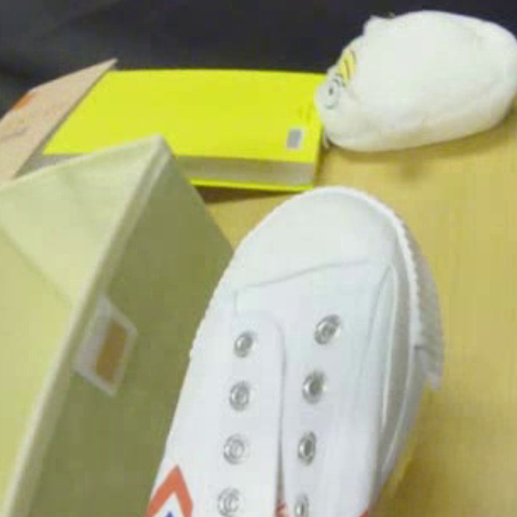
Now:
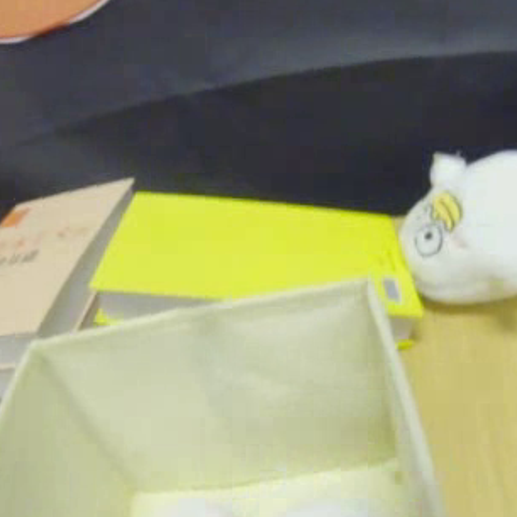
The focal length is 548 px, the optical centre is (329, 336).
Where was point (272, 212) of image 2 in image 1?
[216, 80]
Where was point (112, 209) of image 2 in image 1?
[87, 87]
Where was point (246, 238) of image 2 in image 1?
[183, 104]
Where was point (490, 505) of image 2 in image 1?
hidden
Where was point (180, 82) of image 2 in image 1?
out of view
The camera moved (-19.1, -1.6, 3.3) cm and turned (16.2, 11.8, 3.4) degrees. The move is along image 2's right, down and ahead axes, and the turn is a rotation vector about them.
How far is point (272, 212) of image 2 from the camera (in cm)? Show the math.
Same point in image 1: (216, 80)
Lens distortion: too large to triangulate
Estimated depth: about 51.6 cm
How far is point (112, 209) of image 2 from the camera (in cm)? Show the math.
Same point in image 1: (87, 87)
Lens distortion: too large to triangulate
Estimated depth: about 50.6 cm
